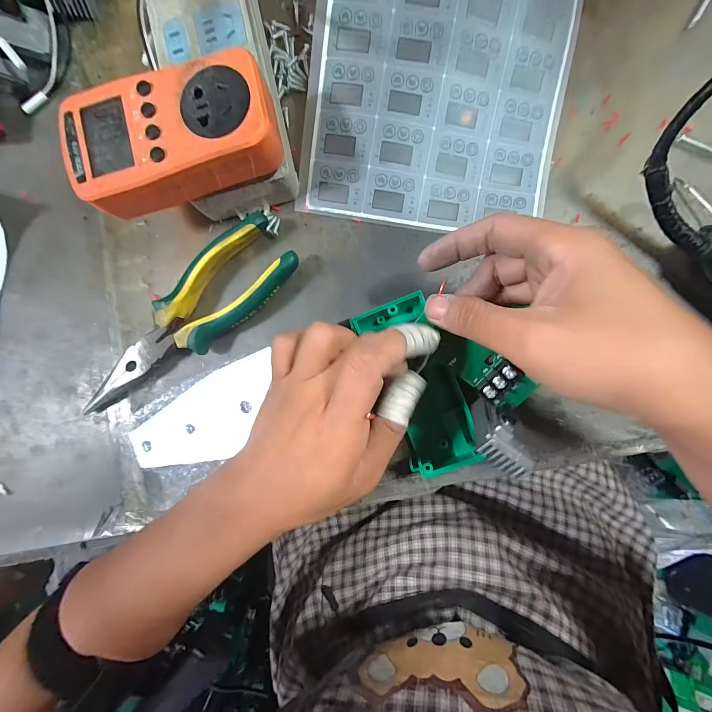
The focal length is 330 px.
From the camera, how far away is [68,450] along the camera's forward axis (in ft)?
0.86

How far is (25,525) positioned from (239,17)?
420 millimetres

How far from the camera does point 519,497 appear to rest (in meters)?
0.35

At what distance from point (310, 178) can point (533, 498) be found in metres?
0.37

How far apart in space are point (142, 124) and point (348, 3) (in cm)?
15.9

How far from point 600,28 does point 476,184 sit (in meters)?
0.15

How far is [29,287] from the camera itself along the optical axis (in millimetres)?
271

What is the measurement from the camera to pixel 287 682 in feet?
0.98

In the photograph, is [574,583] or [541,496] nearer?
[574,583]

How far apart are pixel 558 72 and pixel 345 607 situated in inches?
18.41

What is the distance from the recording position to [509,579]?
0.914 feet

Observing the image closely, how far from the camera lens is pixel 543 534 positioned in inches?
13.42

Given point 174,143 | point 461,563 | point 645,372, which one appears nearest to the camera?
point 645,372

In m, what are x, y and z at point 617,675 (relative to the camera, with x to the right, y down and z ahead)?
(0.221, 0.270, 0.274)

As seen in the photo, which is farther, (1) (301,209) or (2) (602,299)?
(1) (301,209)

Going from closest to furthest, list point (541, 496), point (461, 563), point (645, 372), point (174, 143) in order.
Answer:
point (645, 372), point (174, 143), point (461, 563), point (541, 496)

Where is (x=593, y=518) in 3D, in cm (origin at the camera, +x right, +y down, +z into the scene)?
(25.7, 17.6, 35.3)

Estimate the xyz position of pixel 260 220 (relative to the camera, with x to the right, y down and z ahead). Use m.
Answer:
(-0.069, -0.097, 0.238)

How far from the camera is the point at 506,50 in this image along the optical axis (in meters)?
0.23

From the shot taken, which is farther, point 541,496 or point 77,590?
point 541,496

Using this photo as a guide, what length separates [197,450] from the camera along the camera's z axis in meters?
0.23

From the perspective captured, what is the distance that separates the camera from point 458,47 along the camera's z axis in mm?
225

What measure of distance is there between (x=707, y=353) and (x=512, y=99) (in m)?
0.21
